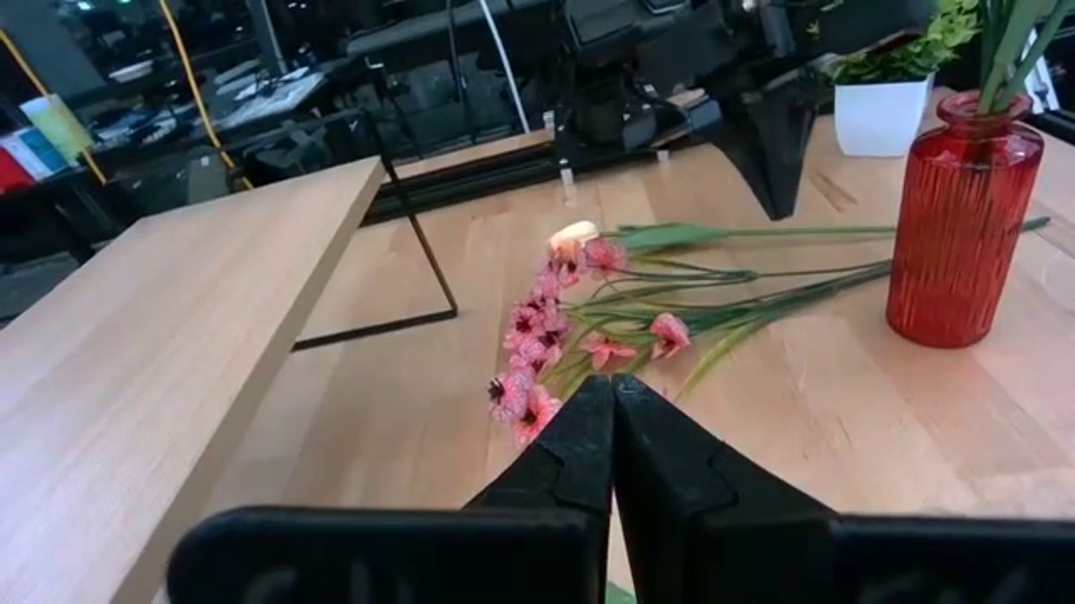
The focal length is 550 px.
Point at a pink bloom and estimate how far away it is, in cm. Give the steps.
Pixel: (669, 329)
Opposite edges: (665, 312), (673, 355)
Span in pixels = sqrt((673 - 665)**2 + (355 - 312)**2) = 44 px
Physical span ~ 2.8 cm
Distance from the camera = focal length * physical span / span in pixels = 550 * 2.8 / 44 = 35.0 cm
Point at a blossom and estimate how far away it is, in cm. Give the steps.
Pixel: (534, 410)
Opposite edges: (515, 439), (548, 395)
Span in pixels = sqrt((548 - 515)**2 + (439 - 395)**2) = 55 px
Physical span ~ 3.2 cm
Distance from the camera = focal length * physical span / span in pixels = 550 * 3.2 / 55 = 32.0 cm
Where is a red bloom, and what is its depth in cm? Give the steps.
Pixel: (607, 254)
Opposite edges: (585, 258), (627, 258)
Span in pixels = 627 - 585 = 42 px
Physical span ~ 3.1 cm
Distance from the camera = focal length * physical span / span in pixels = 550 * 3.1 / 42 = 40.6 cm
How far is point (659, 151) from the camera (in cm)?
58.4
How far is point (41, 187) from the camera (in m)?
1.701
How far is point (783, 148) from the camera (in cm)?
32.8
